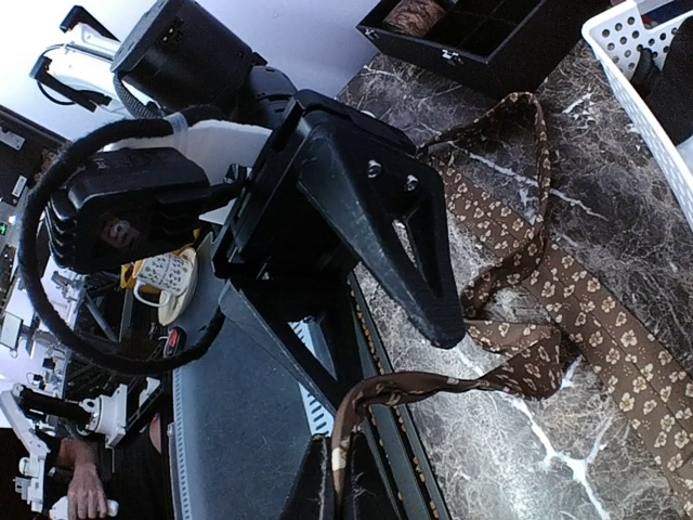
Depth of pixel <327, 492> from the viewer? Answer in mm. It's about 66 mm away.
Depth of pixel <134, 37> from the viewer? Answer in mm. It's about 141 mm away.
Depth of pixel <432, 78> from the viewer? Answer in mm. It's about 477 mm away.
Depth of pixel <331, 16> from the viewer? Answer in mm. It's about 596 mm away.
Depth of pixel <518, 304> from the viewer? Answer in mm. It's about 286 mm away.
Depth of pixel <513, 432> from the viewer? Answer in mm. It's about 246 mm away.
